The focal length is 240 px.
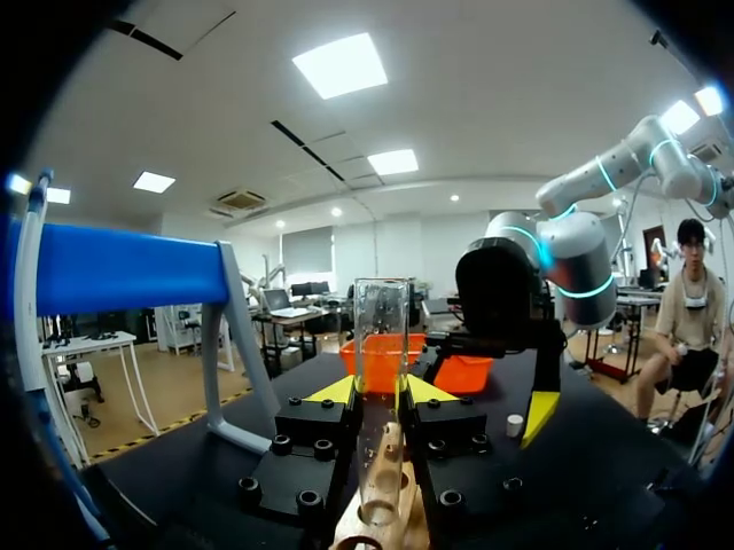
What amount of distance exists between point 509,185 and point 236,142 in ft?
13.193

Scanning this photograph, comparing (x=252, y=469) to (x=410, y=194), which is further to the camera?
(x=410, y=194)

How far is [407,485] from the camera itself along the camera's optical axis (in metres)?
0.179

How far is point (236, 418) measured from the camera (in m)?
0.313

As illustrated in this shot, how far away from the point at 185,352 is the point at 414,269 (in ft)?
15.787

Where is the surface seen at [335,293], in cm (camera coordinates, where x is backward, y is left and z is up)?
(-563.8, 102.5, -15.9)

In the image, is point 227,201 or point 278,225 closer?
point 227,201

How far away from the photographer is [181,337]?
313.1 cm

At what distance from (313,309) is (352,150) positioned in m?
1.948

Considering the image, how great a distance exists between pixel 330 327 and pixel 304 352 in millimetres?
1753

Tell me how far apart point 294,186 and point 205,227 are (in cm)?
232.5

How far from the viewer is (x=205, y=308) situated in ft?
0.773

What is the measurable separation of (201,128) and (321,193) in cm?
249.9

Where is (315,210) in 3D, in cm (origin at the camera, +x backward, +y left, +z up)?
(-446.6, 123.2, 149.6)

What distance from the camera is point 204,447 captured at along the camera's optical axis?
215 millimetres

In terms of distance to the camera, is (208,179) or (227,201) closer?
(208,179)

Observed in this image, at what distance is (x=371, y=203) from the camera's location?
4.391 metres

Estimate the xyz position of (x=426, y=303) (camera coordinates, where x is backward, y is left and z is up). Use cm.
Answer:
(-252.9, -49.0, -16.8)

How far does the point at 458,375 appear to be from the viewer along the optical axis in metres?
0.406

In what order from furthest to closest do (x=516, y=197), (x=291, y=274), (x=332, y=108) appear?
(x=291, y=274) > (x=516, y=197) > (x=332, y=108)

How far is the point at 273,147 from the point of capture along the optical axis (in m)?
2.276

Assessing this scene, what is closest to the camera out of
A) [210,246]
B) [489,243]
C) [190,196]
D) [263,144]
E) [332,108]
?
[489,243]

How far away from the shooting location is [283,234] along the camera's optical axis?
596.4 cm
